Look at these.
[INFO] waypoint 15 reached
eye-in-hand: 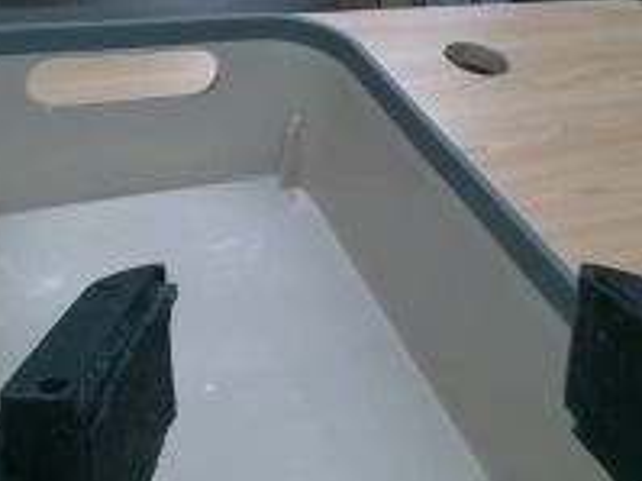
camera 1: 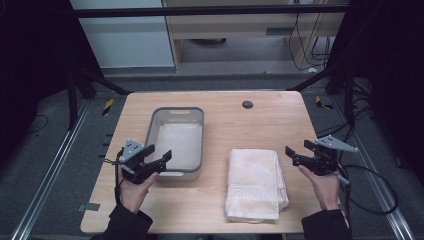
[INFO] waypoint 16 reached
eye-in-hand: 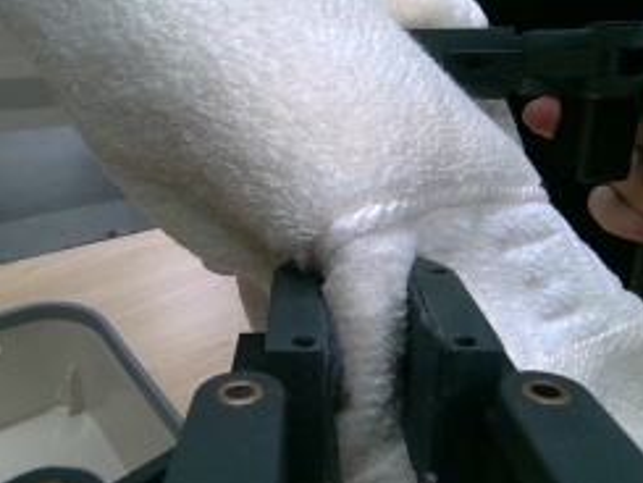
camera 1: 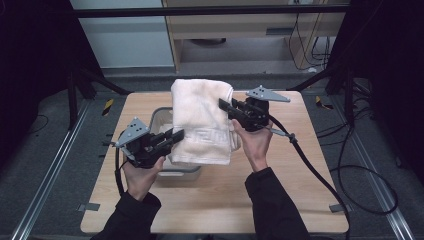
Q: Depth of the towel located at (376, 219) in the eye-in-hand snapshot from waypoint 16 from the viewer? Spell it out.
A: Ten centimetres
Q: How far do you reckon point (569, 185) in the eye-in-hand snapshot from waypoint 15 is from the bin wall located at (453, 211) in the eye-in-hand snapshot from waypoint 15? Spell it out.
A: Nineteen centimetres
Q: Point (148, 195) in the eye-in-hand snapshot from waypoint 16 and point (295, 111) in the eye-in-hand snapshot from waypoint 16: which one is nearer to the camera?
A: Point (295, 111) in the eye-in-hand snapshot from waypoint 16
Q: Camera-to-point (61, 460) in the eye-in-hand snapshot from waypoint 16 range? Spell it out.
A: Thirty-five centimetres
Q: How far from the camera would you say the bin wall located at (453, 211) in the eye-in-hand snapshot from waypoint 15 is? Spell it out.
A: Twenty-six centimetres
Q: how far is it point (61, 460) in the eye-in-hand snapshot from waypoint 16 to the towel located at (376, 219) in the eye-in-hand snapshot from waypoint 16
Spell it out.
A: Thirty-three centimetres
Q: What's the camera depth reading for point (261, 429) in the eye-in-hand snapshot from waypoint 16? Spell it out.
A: Six centimetres
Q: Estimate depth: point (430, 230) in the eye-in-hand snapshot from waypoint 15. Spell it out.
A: Twenty-seven centimetres
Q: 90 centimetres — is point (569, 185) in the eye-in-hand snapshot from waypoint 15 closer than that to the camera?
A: Yep
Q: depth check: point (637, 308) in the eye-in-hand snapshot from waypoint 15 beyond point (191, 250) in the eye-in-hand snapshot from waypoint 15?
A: Nope
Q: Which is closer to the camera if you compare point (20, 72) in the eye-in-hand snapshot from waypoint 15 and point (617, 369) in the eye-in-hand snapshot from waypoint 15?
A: Point (617, 369) in the eye-in-hand snapshot from waypoint 15
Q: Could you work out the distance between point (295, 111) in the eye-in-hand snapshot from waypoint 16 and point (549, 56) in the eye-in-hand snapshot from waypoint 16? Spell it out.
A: Twelve centimetres
